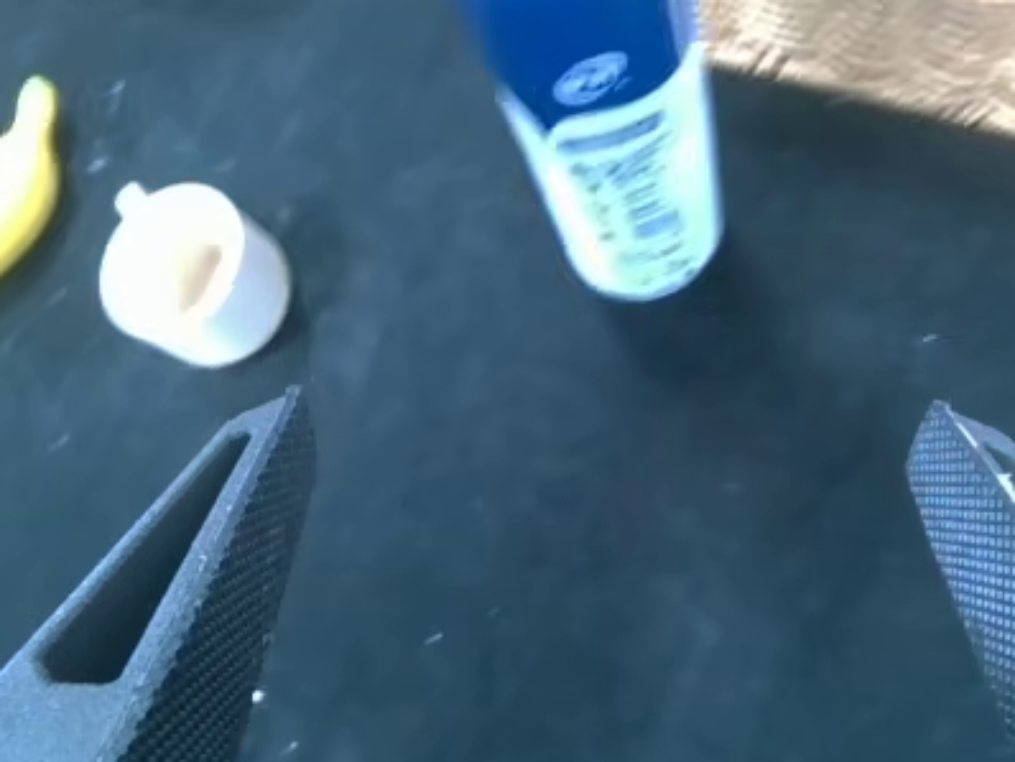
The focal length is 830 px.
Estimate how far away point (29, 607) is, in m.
0.312
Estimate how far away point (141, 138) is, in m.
0.349
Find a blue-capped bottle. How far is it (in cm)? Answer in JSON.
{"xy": [608, 128], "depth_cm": 18.7}
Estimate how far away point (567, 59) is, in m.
0.168
